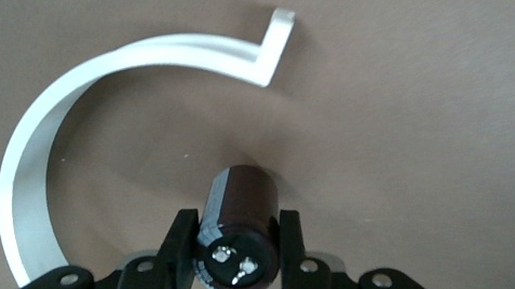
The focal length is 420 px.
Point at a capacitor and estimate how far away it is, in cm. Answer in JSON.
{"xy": [235, 230], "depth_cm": 13.1}
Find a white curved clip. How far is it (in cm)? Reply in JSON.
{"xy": [53, 111], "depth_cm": 16.2}
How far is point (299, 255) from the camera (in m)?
0.126
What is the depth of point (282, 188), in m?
0.184
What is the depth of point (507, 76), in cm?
16.6
